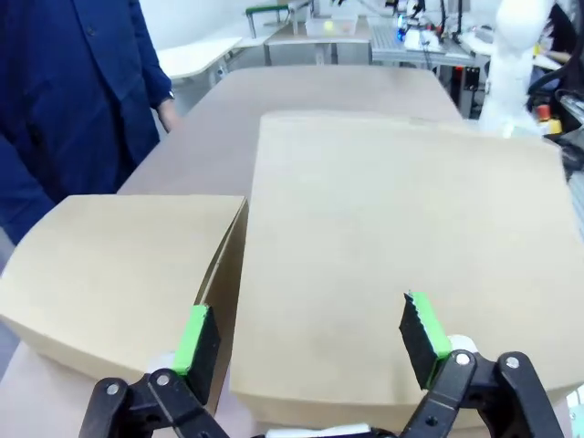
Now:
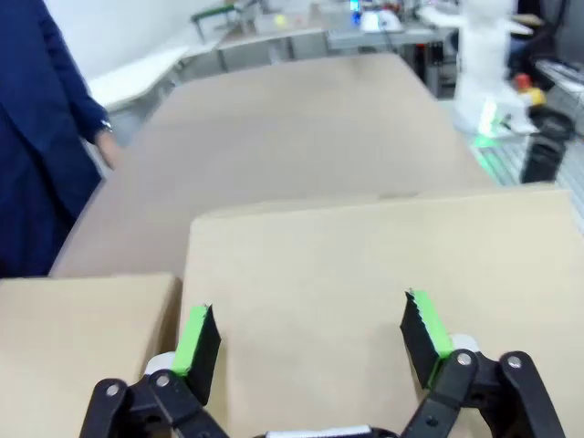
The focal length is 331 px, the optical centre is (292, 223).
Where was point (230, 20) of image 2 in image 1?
[281, 19]
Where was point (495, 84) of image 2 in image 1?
[518, 110]
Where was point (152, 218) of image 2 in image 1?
[206, 172]
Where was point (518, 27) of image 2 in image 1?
[549, 63]
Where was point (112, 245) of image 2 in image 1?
[168, 189]
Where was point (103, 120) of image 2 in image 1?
[168, 89]
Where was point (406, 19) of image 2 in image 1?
[447, 42]
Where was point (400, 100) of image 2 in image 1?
[429, 110]
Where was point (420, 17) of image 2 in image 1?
[461, 42]
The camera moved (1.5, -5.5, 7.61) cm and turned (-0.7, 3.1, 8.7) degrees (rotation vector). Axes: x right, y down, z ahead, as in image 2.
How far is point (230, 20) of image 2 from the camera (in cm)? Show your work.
In image 1: (281, 19)
Lens distortion: too large to triangulate
Depth ≈ 181.4 cm
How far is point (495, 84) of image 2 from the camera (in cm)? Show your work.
In image 1: (518, 110)
Lens distortion: too large to triangulate
Depth ≈ 58.3 cm
